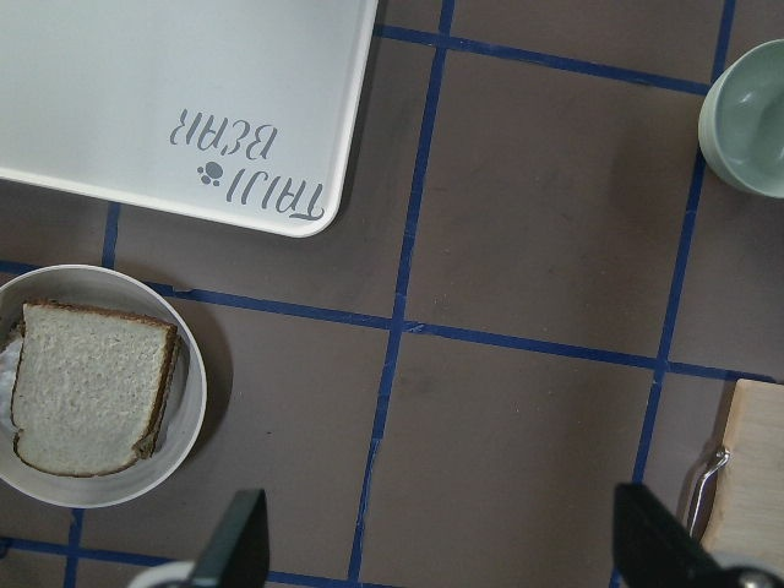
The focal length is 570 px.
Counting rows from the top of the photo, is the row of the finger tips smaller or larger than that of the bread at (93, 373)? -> larger
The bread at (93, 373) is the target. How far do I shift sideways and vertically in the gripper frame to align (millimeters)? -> left 249 millimeters / down 30 millimeters
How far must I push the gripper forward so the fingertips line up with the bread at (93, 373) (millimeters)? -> ~284 millimeters
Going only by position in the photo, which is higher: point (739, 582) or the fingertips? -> the fingertips
